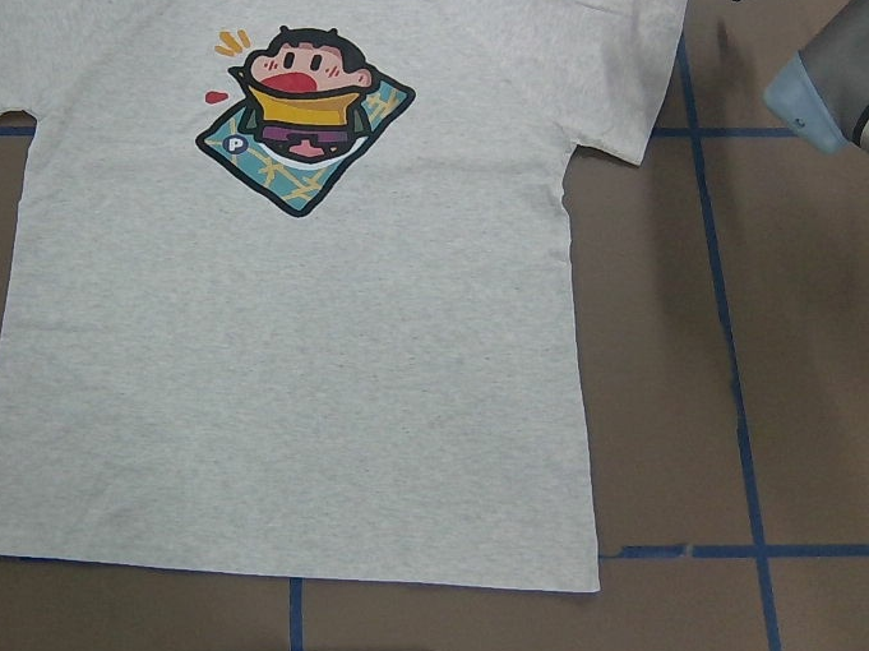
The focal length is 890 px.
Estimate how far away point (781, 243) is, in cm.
86.1
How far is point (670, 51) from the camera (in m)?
0.932
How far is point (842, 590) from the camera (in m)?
0.757
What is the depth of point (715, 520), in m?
0.769
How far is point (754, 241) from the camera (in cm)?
86.2
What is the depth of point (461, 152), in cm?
88.4
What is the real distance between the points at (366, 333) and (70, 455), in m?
0.284
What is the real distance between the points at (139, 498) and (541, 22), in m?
0.621
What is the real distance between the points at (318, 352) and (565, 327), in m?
0.230
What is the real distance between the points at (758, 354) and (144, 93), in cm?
64.1
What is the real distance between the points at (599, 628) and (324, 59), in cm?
58.9
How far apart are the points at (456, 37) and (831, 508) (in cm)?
56.2
